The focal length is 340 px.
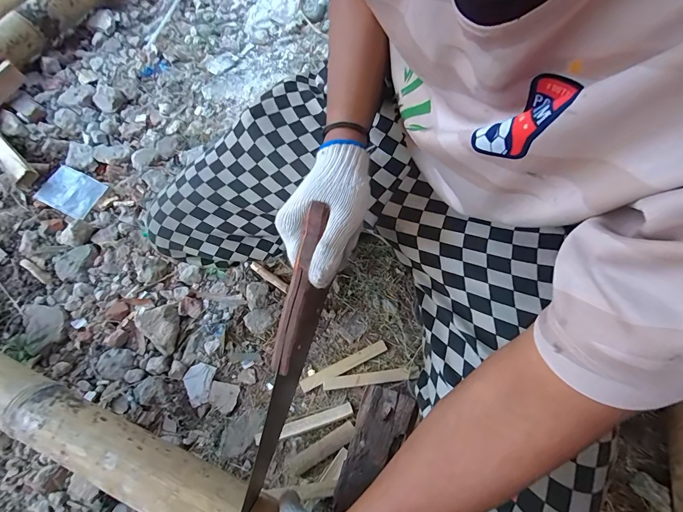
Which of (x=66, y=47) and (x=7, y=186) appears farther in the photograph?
(x=66, y=47)

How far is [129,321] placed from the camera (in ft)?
2.138

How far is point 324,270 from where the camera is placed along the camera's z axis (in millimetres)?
296

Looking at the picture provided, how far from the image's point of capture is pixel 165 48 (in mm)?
1023

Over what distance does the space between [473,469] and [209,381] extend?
0.507 m

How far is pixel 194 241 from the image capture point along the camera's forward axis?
50.0 centimetres

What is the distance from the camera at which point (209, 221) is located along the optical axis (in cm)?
48.9

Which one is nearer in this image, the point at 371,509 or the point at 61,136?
the point at 371,509

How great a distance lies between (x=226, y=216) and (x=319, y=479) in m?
0.433

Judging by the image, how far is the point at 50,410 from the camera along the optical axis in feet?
1.449

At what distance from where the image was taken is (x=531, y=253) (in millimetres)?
362

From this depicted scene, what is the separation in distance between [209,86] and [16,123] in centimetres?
49.0

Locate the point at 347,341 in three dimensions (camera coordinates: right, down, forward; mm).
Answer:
(8, 162, 637)

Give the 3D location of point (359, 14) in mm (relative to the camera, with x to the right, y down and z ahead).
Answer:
(16, -230, 341)

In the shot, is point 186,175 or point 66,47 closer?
point 186,175

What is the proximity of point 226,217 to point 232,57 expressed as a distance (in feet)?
2.475

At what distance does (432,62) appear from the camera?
0.822 feet

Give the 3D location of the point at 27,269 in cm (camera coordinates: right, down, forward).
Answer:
(-65.7, 3.0, 67.3)

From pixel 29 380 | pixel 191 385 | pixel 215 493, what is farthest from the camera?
pixel 191 385

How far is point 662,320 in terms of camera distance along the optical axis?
0.538ft

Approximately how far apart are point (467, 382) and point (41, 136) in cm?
111.1

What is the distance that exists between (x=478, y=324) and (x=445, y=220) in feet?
0.389

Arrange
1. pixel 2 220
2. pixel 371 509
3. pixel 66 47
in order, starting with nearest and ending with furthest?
pixel 371 509, pixel 2 220, pixel 66 47
